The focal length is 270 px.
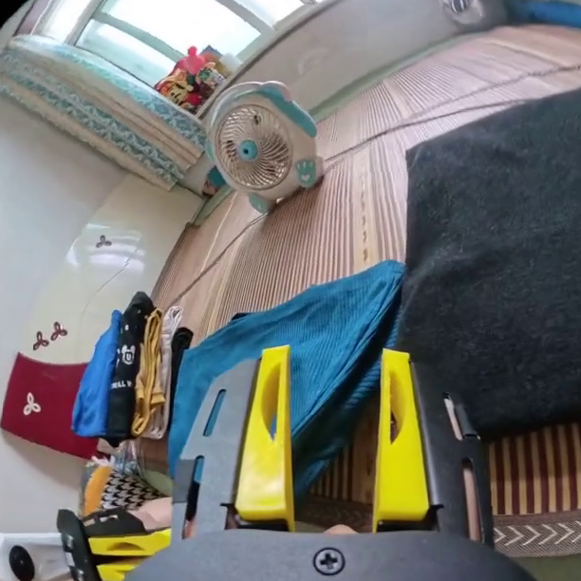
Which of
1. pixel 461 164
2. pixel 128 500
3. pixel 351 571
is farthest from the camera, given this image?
pixel 128 500

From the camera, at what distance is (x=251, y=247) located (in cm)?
72.8

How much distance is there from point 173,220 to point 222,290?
4.278 feet

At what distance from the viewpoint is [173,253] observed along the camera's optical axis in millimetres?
1636

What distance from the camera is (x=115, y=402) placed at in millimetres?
532

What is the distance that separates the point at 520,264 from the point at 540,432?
0.425 ft

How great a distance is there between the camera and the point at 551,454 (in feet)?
0.315

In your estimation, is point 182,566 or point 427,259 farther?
point 427,259

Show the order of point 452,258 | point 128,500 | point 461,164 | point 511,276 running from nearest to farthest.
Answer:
point 511,276
point 452,258
point 461,164
point 128,500

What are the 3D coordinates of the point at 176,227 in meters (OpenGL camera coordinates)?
(-0.768, 0.444, -1.745)

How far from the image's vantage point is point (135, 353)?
1.996 feet

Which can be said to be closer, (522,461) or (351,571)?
(351,571)

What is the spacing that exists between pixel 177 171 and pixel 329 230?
5.626 feet

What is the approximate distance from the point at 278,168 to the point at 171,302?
0.886 meters

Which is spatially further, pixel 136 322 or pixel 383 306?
pixel 136 322

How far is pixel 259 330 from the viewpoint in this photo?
444mm

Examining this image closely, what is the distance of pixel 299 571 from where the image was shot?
0.103 feet

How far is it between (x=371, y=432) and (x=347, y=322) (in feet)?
0.416

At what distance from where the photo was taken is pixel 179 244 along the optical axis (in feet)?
5.532

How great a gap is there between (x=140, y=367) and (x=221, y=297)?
27.9cm

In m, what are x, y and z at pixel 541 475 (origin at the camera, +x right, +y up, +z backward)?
(0.169, -0.116, -0.093)

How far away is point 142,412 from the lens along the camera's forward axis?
565mm

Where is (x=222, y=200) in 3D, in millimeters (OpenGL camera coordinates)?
(-420, 554, -1616)
